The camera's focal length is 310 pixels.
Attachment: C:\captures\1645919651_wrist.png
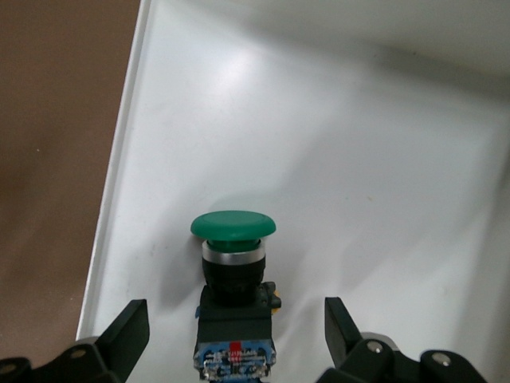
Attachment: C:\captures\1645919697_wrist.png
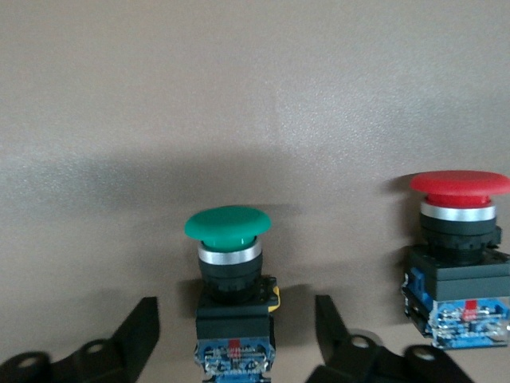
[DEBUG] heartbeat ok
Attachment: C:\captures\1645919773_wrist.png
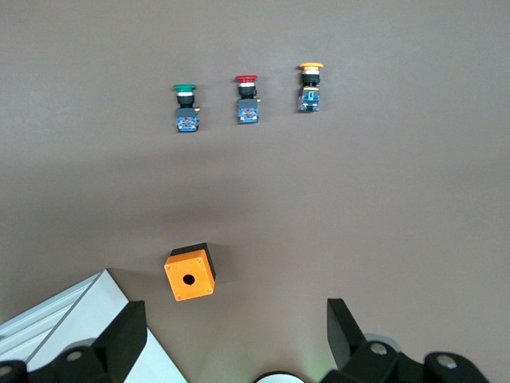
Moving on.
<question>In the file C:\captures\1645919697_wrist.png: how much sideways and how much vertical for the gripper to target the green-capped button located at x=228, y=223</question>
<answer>Roughly 0.2 centimeters to the left and 4.9 centimeters up.</answer>
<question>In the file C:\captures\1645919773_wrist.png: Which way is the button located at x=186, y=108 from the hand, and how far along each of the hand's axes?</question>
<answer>Shift 10.4 centimeters to the left, 15.9 centimeters up and 37.3 centimeters forward.</answer>
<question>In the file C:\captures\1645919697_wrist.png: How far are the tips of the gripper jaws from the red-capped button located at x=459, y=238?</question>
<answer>That's about 11.0 centimeters.</answer>
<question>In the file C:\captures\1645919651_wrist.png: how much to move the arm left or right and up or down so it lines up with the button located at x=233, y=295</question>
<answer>Needs 0.2 centimeters to the left and 0.5 centimeters up to point at the button located at x=233, y=295.</answer>
